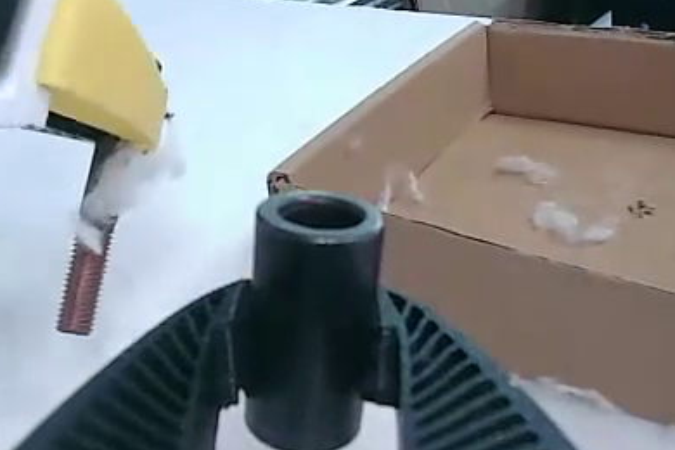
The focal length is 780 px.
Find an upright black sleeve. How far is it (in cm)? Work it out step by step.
Position in the image: (317, 314)
Opposite edges: (243, 320), (380, 325)
Span in pixels = √((380 − 243)² + (325 − 320)²) = 137 px
Actual span ≈ 2.1 cm
Distance = focal length × actual span / span in pixels = 780 × 2.1 / 137 = 12.0 cm
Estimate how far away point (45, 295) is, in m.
0.273
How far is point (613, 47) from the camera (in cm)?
31.1
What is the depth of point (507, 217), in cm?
27.5
